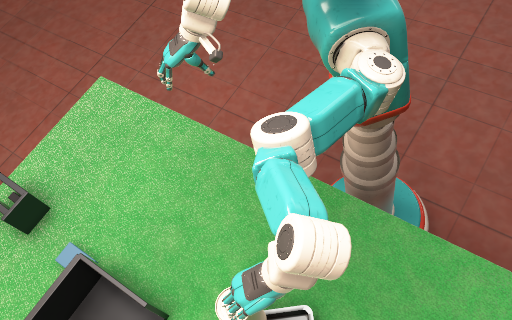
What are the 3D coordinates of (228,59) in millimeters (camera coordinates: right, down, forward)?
(-139, -509, 2318)

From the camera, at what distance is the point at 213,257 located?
962mm

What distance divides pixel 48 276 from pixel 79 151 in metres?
0.326

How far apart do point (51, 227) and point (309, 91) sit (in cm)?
134.6

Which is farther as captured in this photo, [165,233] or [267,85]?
[267,85]

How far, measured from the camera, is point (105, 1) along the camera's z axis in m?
2.772

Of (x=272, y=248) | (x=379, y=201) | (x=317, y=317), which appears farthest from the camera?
(x=379, y=201)

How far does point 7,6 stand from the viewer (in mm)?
2964

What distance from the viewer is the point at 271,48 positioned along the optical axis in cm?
229.4

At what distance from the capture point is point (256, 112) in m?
2.113

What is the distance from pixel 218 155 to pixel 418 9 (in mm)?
1602

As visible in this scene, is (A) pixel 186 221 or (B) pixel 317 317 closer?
(B) pixel 317 317

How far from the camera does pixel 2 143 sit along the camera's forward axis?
2.355m

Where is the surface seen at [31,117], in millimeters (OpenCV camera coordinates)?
(-1180, -223, 2406)

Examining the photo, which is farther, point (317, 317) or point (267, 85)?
point (267, 85)

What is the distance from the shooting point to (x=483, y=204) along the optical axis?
168.4cm

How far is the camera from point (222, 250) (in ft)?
3.169

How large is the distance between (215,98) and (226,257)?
135.4cm

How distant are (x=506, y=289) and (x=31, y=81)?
2.515 metres

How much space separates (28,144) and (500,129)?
217.8cm

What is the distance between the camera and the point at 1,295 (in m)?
1.022

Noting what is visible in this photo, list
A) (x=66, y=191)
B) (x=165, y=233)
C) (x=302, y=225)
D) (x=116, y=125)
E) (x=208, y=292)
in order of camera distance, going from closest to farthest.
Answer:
(x=302, y=225) < (x=208, y=292) < (x=165, y=233) < (x=66, y=191) < (x=116, y=125)

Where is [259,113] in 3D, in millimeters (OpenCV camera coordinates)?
(16, -214, 2107)
